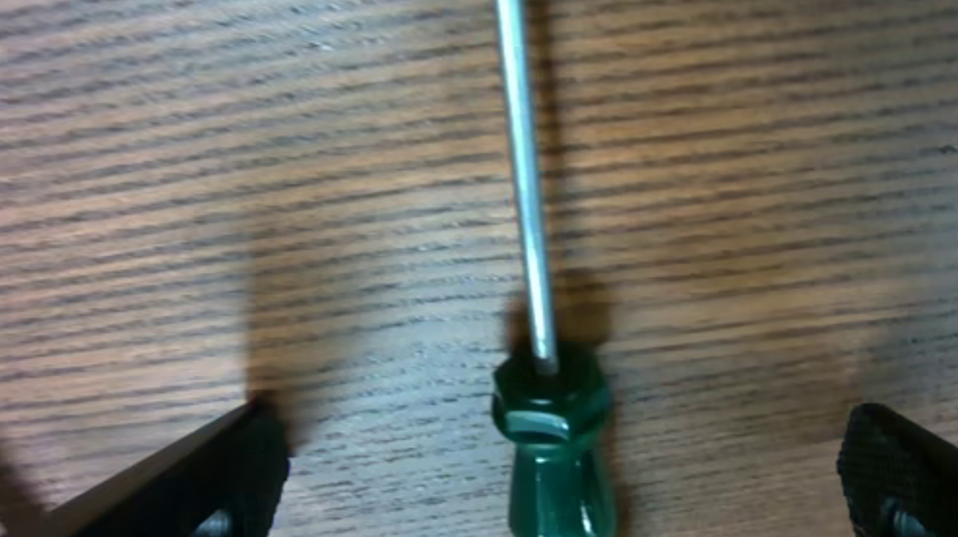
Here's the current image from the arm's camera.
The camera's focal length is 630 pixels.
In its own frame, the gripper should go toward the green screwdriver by 0.1 cm to the left and 1.7 cm up.
